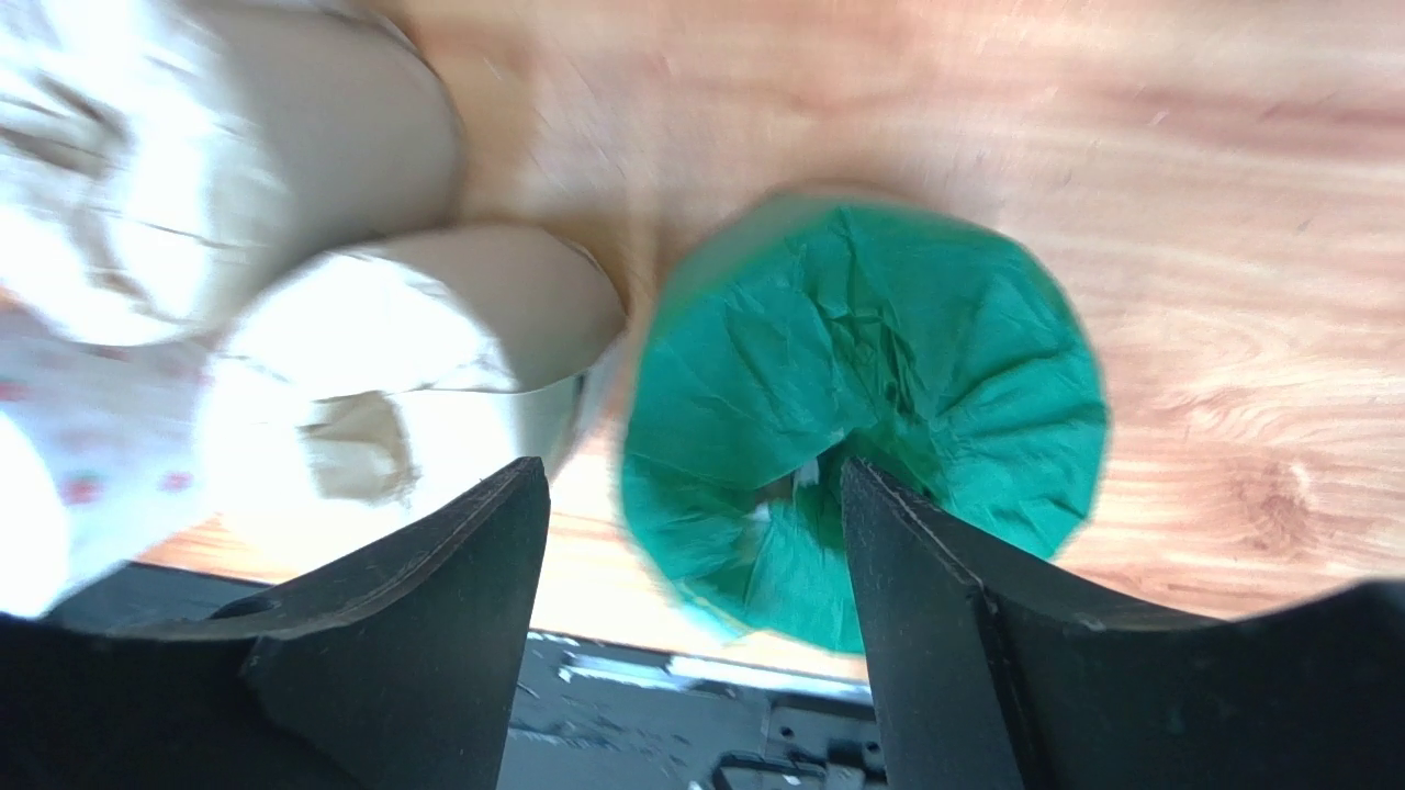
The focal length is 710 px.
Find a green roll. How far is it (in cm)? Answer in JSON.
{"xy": [857, 353], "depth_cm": 15.0}
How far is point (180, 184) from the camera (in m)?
0.177
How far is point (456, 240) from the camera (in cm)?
22.2
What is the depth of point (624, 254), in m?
0.282
